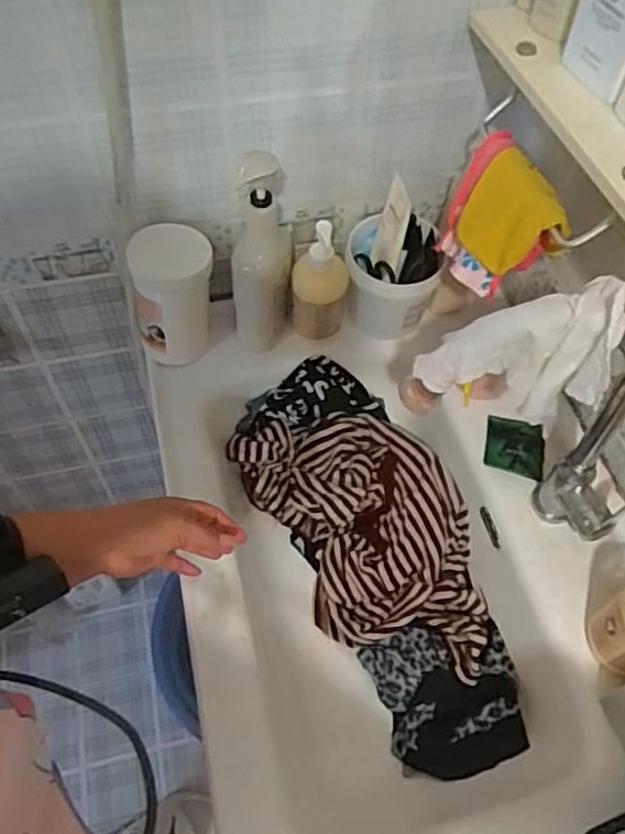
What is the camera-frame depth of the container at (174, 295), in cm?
82.2
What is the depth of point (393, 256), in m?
0.781
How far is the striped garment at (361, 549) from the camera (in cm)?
82.7
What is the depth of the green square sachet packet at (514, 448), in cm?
79.3
